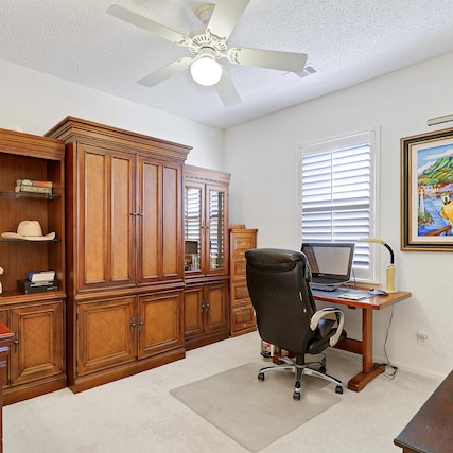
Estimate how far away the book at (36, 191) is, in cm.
276.2
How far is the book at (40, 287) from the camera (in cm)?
273.8
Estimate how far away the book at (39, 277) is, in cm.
276.6
